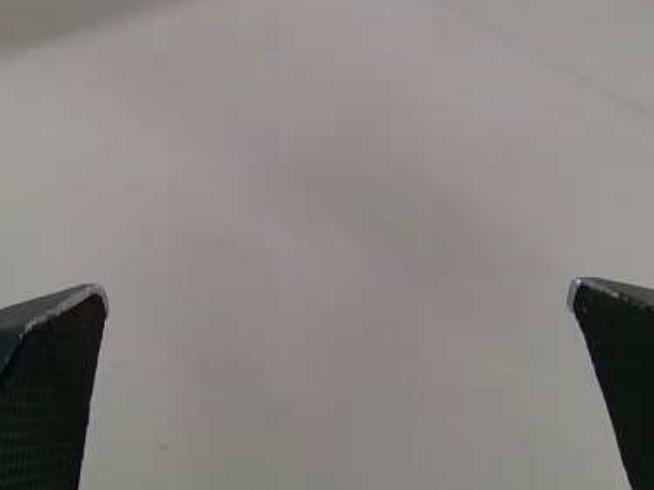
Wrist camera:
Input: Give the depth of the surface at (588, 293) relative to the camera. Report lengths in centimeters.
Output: I'd say 9.7 centimeters.
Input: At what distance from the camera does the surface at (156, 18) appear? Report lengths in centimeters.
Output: The depth is 26.2 centimeters.
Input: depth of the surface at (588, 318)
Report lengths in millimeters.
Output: Roughly 98 millimeters from the viewpoint.
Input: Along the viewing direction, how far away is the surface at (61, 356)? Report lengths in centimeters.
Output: Maybe 8.1 centimeters.
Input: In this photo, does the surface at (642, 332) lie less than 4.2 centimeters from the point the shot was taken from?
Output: Nope
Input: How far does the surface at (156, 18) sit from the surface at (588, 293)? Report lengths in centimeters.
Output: The distance is about 21.6 centimeters.
